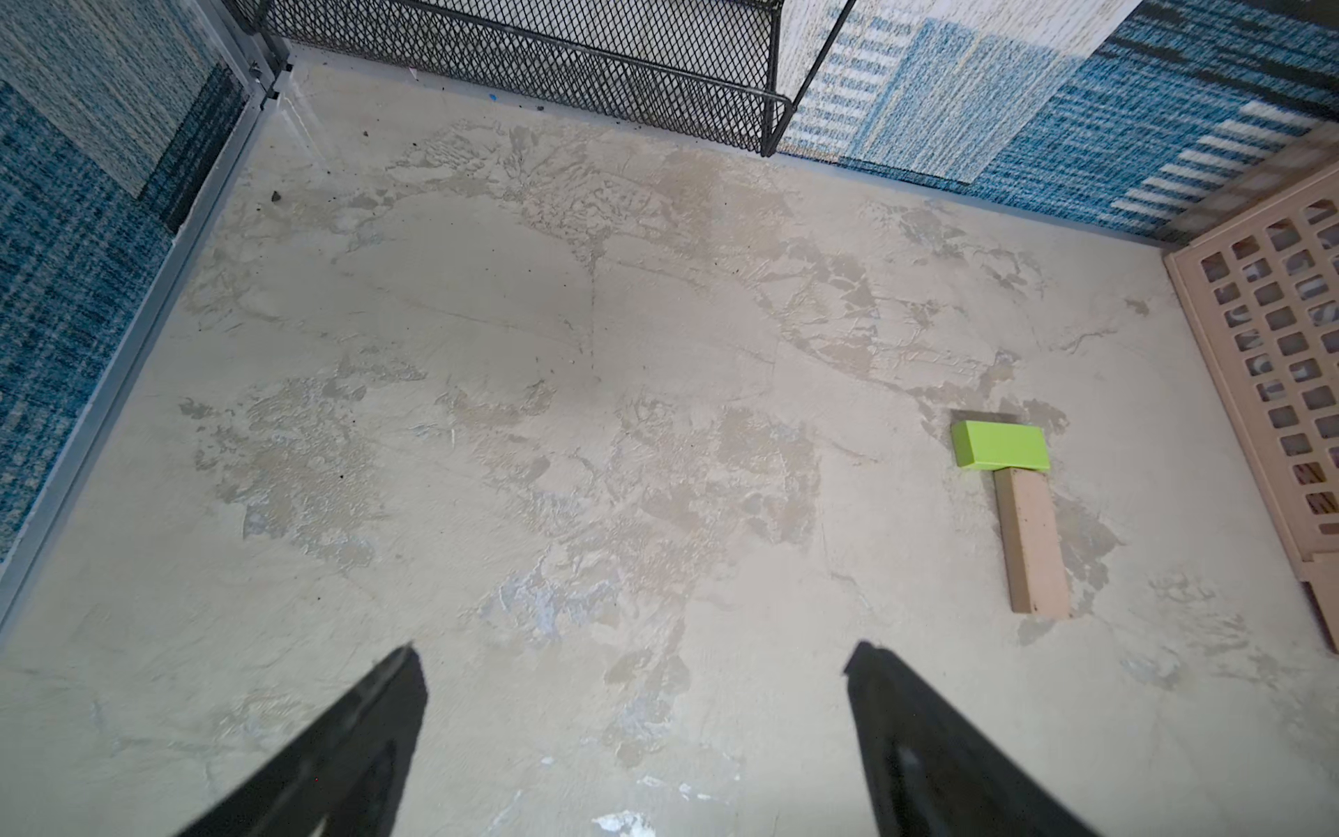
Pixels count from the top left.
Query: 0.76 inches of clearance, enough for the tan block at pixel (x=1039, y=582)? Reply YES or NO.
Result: NO.
